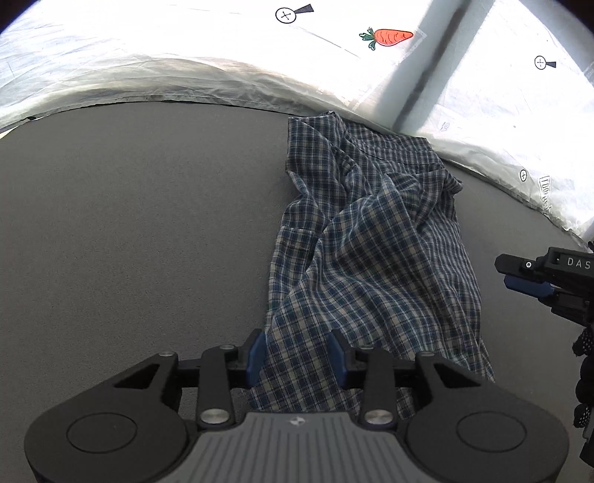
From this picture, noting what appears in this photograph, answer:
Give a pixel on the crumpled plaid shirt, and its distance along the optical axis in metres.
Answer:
(371,241), 0.217 metres

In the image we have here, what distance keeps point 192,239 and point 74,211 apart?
0.137 m

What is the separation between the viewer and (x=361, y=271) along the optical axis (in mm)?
220

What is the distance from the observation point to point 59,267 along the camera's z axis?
0.580 feet

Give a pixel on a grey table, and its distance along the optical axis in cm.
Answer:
[129, 223], 21.6 cm

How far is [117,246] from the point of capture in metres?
0.202

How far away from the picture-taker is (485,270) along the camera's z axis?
304 millimetres

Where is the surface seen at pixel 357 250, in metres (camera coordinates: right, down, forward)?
(0.049, -0.016, 0.219)

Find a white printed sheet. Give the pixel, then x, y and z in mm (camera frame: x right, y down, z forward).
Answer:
(149, 55), at (-227, -331, 283)

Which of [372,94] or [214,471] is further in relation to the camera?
[372,94]

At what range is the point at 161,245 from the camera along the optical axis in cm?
21.4

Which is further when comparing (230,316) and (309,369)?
(230,316)

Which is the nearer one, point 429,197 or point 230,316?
point 230,316

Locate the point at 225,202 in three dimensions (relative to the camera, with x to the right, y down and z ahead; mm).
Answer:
(-67, -65, 252)

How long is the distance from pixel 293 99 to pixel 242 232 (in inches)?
10.03

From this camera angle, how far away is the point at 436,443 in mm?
47

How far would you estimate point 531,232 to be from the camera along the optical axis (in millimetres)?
417

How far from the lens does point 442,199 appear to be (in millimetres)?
307

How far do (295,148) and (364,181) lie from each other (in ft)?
0.256

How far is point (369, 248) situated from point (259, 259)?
0.092 metres
